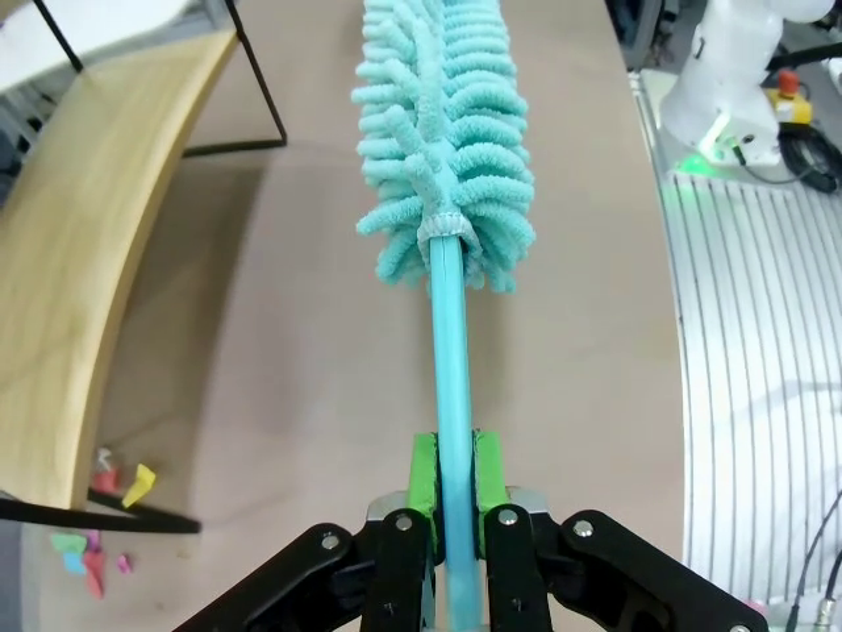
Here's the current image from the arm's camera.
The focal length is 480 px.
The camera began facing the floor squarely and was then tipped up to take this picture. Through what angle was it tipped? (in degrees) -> 24
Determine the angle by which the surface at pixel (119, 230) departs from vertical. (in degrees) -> 90
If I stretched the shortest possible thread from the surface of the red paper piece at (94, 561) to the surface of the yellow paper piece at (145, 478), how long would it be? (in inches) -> 2.2
